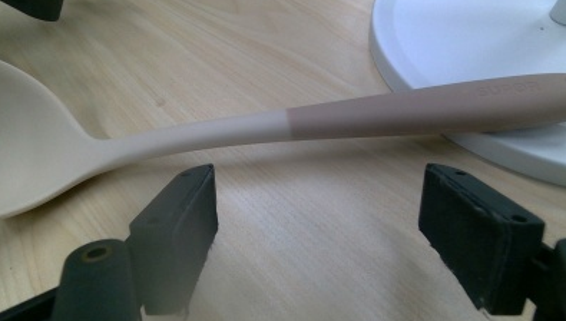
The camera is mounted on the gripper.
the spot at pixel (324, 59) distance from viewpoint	7.4 inches
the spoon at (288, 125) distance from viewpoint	5.1 inches
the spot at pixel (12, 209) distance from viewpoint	5.4 inches
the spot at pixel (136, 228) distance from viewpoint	2.6 inches
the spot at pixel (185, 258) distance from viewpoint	2.8 inches
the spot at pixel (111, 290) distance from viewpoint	2.1 inches
